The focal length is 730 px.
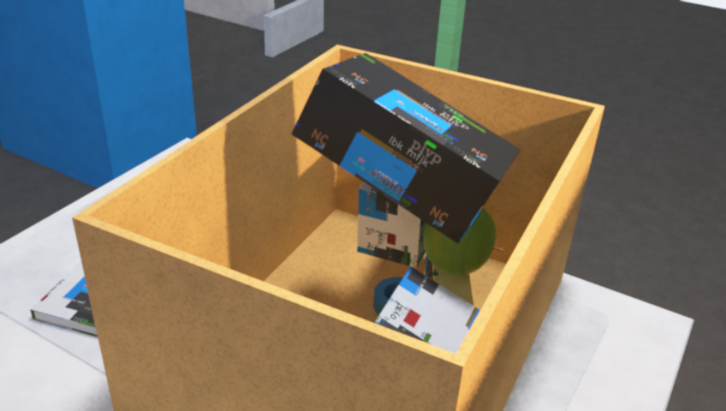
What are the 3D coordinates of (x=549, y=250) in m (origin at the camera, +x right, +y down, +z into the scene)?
(0.164, 0.040, 0.644)

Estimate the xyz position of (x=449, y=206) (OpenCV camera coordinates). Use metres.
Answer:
(0.070, 0.001, 0.594)

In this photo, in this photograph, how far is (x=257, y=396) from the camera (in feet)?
1.737

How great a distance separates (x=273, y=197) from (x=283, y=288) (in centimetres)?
10.3

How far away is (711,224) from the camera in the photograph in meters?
2.509

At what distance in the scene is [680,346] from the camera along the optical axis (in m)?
0.759

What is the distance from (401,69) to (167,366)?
16.02 inches

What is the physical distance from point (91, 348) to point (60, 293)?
8.3 cm

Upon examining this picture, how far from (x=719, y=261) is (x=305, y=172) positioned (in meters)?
1.937

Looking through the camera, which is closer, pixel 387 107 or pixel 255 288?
pixel 255 288

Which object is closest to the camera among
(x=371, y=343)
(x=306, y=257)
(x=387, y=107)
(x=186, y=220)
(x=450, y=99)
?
(x=371, y=343)

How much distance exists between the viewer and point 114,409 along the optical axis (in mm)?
639

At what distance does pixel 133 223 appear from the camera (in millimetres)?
580

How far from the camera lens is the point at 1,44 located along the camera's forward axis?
2.436 metres

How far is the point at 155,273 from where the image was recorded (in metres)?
0.514

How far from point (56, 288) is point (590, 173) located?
7.643 ft

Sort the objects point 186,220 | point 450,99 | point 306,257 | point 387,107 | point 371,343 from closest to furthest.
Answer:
point 371,343
point 387,107
point 186,220
point 450,99
point 306,257

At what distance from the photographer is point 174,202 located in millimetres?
622

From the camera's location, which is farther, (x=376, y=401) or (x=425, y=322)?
(x=425, y=322)

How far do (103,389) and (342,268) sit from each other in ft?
0.941

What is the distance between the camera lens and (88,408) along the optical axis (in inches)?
25.97

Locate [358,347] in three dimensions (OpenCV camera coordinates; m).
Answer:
(-0.003, 0.088, 0.454)

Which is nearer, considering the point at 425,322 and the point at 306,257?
the point at 425,322
